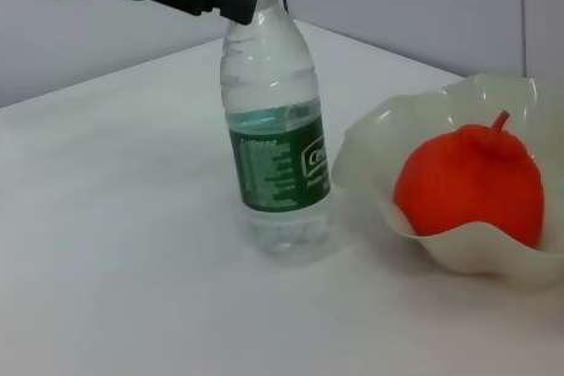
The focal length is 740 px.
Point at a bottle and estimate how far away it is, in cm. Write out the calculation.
Location: (269, 80)
Opposite edges: (226, 113), (318, 101)
Span in the image = sqrt((318 - 226)^2 + (113 - 101)^2) = 93 px
True span: about 5.6 cm
Distance = focal length * true span / span in the image = 740 * 5.6 / 93 = 44.6 cm
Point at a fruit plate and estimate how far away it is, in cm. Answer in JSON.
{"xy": [544, 108], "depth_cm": 52.7}
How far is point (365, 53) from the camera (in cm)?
81.7
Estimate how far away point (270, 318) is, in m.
0.439
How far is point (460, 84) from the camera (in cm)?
54.4
